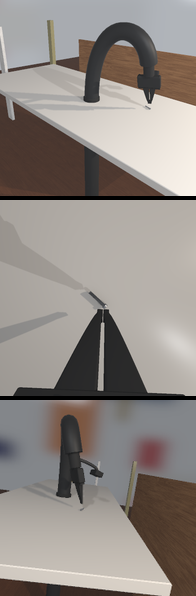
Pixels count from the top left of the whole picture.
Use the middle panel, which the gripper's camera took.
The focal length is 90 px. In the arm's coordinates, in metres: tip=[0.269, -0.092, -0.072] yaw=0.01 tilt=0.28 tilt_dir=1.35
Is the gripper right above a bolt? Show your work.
Bolt: at (98, 300)
Spot straight below the gripper: (102, 305)
Offset right in the picture: about -0.007 m
Offset up in the picture: about 0.009 m
Picture right, in the arm's axes = (cos(yaw), sin(yaw)) = (cos(0.01), sin(0.01)) = (1.000, 0.010)
Picture up, in the arm's axes = (-sin(yaw), cos(yaw)) = (-0.010, 1.000)
Move = offset right * picture right + offset up * picture up = -0.007 * (1.000, 0.010) + 0.009 * (-0.010, 1.000) = (-0.007, 0.009) m
Goal = tip + move = (0.269, -0.092) + (-0.007, 0.009) = (0.262, -0.083) m
Length of the move = sqrt((-0.007)^2 + 0.009^2) = 0.011 m
Lined up (within 0.02 m)? 0.011 < 0.02, so yes
